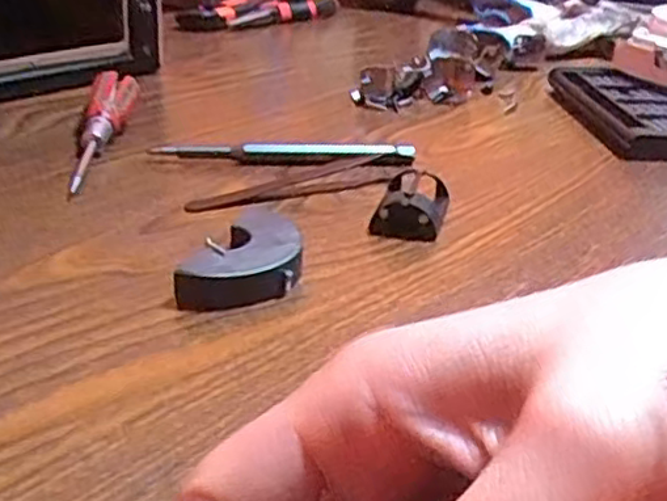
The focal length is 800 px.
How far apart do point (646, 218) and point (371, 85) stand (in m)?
0.22

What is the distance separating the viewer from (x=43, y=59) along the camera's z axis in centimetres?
49.3

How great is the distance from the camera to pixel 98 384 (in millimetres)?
240

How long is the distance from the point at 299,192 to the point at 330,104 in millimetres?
172

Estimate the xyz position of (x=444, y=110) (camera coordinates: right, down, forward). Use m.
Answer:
(0.074, -0.093, 0.528)

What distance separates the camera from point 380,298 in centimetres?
29.8

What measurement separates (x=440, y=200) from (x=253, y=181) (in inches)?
3.65

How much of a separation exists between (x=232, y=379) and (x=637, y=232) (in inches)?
8.34

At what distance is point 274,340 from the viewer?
26.7 cm

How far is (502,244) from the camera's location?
0.34 meters

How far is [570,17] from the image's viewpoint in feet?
2.26

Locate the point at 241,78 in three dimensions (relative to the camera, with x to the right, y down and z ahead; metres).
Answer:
(-0.069, -0.129, 0.597)

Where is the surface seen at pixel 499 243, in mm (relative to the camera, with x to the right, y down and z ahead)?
(73, -3, 347)

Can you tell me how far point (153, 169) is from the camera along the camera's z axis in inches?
15.97

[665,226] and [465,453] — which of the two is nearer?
[465,453]

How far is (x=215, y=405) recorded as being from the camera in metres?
0.23

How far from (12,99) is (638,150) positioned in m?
0.37

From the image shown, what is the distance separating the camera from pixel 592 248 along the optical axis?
344 millimetres

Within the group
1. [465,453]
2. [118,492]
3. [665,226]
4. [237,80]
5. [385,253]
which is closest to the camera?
[465,453]

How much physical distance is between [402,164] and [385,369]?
296mm

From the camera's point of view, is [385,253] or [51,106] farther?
[51,106]

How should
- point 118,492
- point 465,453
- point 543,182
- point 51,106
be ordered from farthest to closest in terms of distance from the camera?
1. point 51,106
2. point 543,182
3. point 118,492
4. point 465,453

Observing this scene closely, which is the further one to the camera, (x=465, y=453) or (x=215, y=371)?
(x=215, y=371)
